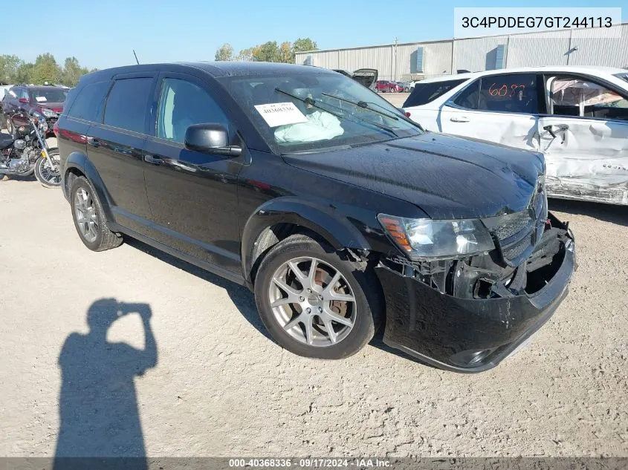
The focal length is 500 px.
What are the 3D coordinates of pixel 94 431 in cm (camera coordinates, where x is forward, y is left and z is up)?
(267, 118, -106)

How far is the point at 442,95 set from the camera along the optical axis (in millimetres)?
6727

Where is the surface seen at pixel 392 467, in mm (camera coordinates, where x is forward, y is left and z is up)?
(2395, -375, -1118)

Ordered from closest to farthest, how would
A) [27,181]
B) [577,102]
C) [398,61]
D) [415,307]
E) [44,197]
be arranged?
[415,307]
[577,102]
[44,197]
[27,181]
[398,61]

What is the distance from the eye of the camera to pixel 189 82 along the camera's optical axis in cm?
380

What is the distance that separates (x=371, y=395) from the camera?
9.53 ft

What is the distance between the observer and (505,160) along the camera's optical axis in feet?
10.9

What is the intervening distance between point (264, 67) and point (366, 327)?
2336 millimetres

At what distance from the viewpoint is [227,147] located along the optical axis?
3.25 m

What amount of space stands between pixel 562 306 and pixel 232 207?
2.61 m

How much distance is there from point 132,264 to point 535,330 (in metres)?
3.76

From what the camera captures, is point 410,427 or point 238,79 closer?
point 410,427

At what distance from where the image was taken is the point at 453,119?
650 cm

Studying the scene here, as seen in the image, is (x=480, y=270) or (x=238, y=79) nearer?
(x=480, y=270)

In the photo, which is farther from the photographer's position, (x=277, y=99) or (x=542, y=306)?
(x=277, y=99)

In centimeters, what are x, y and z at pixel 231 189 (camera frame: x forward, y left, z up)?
(338, 56, 31)

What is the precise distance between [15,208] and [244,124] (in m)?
5.85

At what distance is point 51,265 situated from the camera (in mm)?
5055

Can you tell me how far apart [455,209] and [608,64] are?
49.2 metres

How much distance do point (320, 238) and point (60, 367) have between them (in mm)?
1930

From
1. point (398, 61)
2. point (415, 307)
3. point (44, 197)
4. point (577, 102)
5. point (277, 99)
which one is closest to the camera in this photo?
point (415, 307)

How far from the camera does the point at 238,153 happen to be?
329 centimetres

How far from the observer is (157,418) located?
277 cm
